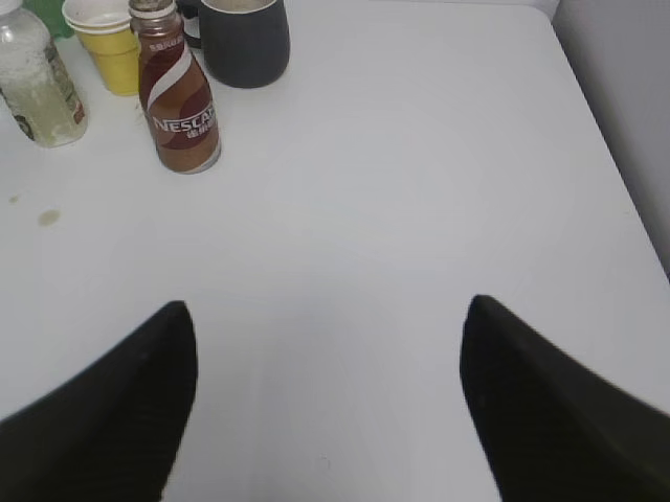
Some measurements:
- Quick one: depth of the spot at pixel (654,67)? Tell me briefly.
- 47.2 centimeters from the camera.
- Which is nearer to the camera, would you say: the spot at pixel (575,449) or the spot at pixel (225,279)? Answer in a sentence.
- That would be the spot at pixel (575,449).
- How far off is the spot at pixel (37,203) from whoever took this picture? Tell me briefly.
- Looks like 42.9 centimeters.
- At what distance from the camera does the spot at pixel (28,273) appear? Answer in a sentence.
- I'd estimate 39.0 centimeters.
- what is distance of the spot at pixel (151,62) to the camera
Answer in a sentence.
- It's roughly 37.2 centimeters from the lens.
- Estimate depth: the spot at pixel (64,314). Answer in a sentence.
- I'd say 37.1 centimeters.
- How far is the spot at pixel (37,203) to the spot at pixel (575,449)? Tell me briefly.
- 45.7 centimeters or so.
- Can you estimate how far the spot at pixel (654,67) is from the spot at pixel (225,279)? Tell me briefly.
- Estimated: 42.6 centimeters.
